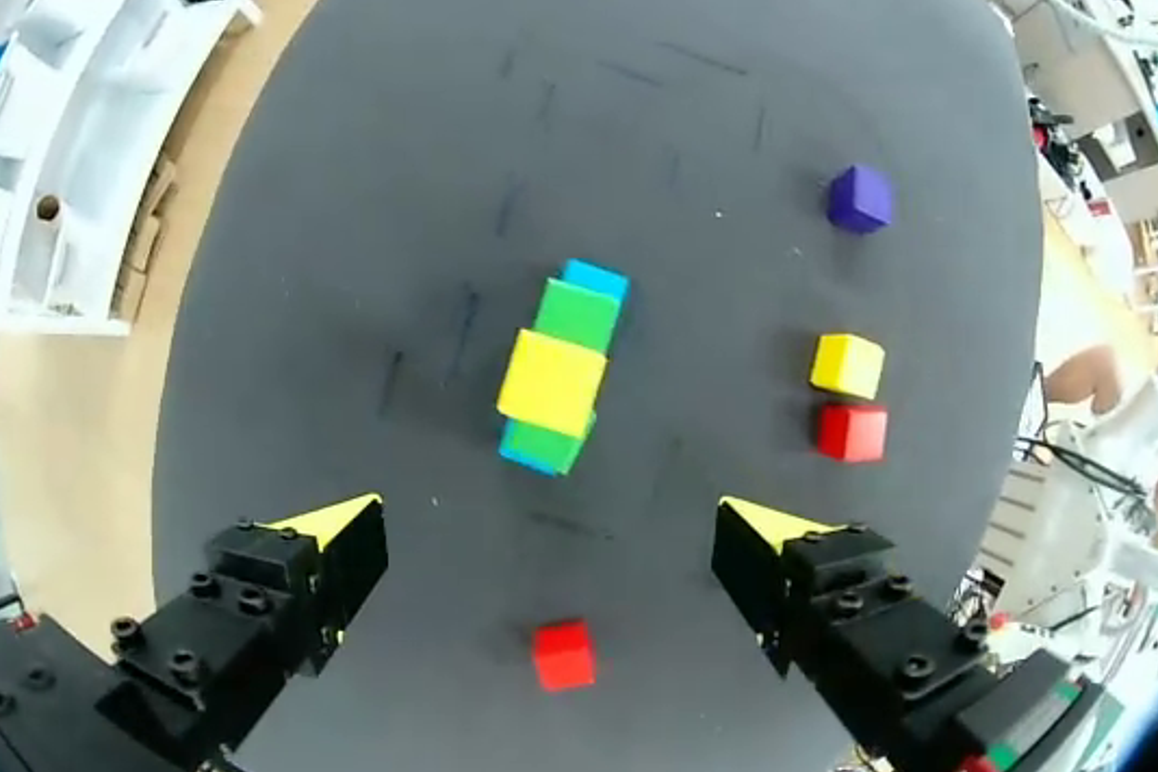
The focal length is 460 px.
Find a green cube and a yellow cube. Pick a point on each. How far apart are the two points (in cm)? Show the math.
Green cube: pixel (573, 315), depth ≈ 18.9 cm
Yellow cube: pixel (554, 380), depth ≈ 15.9 cm
Gap across the image ≈ 2.5 cm
Depth gap = 18.9 - 15.9 = 3.0 cm
Distance = √(gap across the image² + depth gap²) = √(2.5² + 3.0²) = 3.9 cm
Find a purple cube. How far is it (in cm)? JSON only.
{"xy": [861, 191], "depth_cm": 21.3}
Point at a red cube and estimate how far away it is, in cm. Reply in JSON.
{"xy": [562, 653], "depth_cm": 21.5}
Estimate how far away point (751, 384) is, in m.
0.243
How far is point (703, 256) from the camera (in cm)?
24.6
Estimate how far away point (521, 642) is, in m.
0.244
